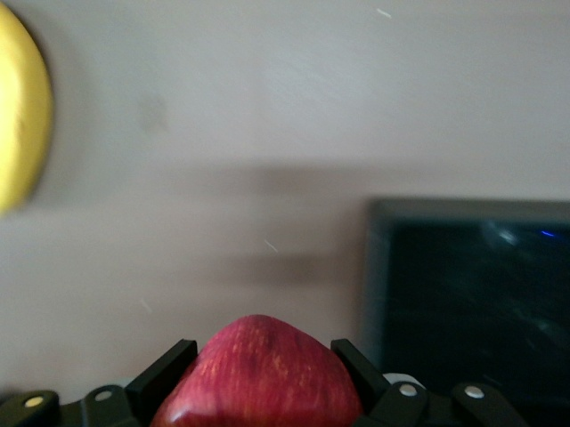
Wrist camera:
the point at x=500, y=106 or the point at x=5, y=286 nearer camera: the point at x=500, y=106
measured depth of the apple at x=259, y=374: 10 cm
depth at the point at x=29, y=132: 29 cm
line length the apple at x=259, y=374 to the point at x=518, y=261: 31 cm
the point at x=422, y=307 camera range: 34 cm
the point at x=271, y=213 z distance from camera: 33 cm
